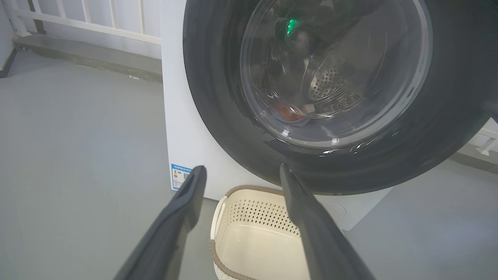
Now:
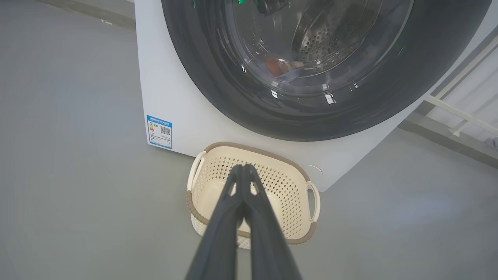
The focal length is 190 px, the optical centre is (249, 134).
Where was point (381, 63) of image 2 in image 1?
[388, 106]
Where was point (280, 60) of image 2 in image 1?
[291, 108]
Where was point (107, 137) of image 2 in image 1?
[135, 185]
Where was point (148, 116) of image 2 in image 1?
[173, 165]
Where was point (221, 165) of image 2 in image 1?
[241, 208]
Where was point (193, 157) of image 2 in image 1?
[214, 201]
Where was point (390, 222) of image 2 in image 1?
[427, 260]
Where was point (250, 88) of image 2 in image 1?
[265, 135]
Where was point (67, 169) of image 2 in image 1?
[100, 219]
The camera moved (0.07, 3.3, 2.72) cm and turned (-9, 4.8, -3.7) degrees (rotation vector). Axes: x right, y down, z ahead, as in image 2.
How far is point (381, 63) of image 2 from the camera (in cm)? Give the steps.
Same point in image 1: (388, 106)
Lens distortion: small
Corrected for the turn = (388, 106) rotated by (9, -4.8, 3.7) degrees = (371, 86)
Parallax in y = 86 - 63 = 23 px
Pixels from centre = 86 - 134 = -48 px
Depth = (focal length * move down - pixels from centre * move ahead) / parallax = (190 * 3.3 - (-48) * 2.72) / 23 = (627 - (-130.56)) / 23 = 757.56 / 23 = 32.9 cm
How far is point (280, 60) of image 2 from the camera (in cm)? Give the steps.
Same point in image 1: (291, 108)
Lens distortion: small
Corrected for the turn = (291, 108) rotated by (9, -4.8, 3.7) degrees = (278, 80)
Parallax in y = 80 - 60 = 20 px
Pixels from centre = 80 - 134 = -54 px
Depth = (focal length * move down - pixels from centre * move ahead) / parallax = (190 * 3.3 - (-54) * 2.72) / 20 = (627 - (-146.88)) / 20 = 773.88 / 20 = 38.7 cm
